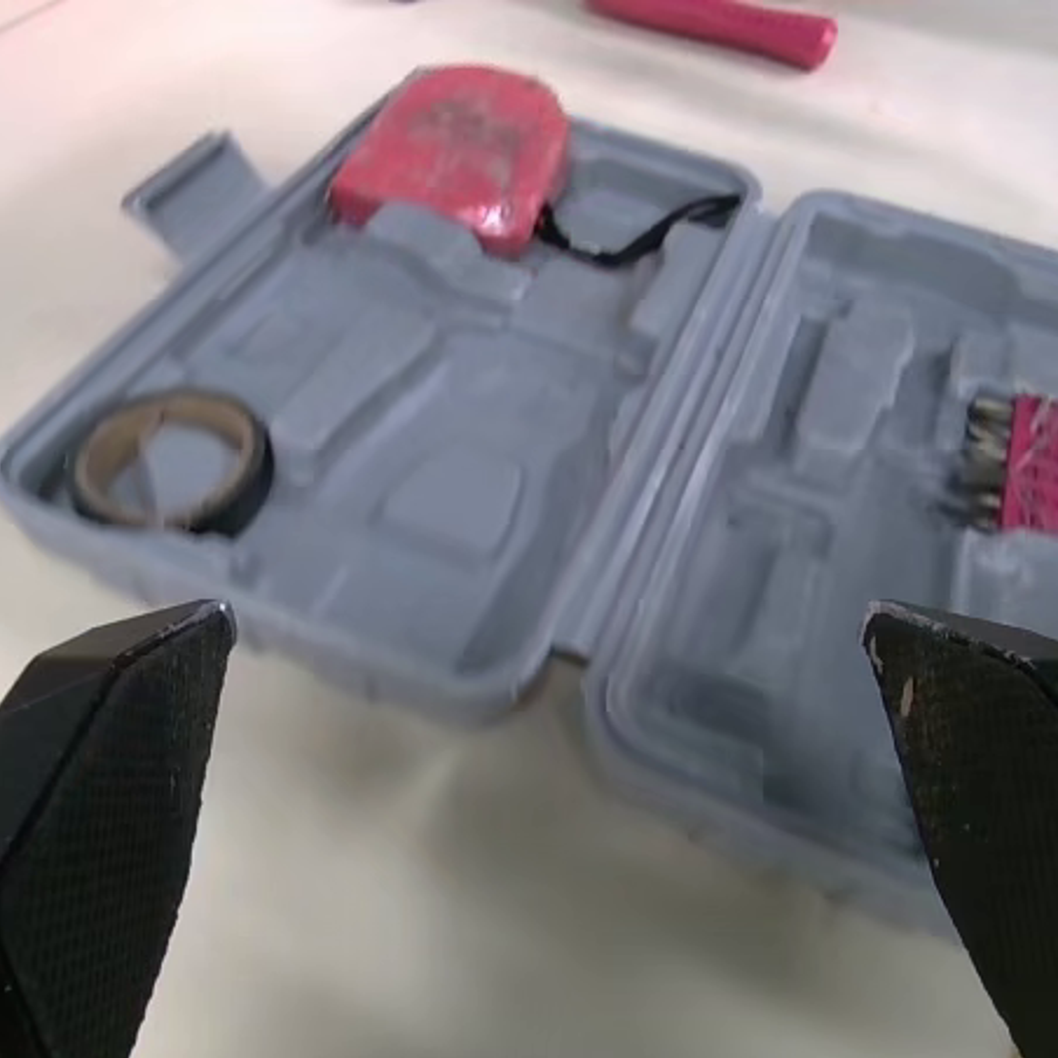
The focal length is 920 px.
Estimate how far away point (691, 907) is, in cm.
15.5
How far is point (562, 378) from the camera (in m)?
0.232
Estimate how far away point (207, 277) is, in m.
0.239
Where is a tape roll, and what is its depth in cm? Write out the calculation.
Pixel: (118, 443)
Edge pixels: (71, 463), (272, 463)
Size in pixels = 272 − 71 = 201 px
Actual size ≈ 4.3 cm
Depth = focal length × actual size / size in pixels = 920 × 4.3 / 201 = 19.7 cm
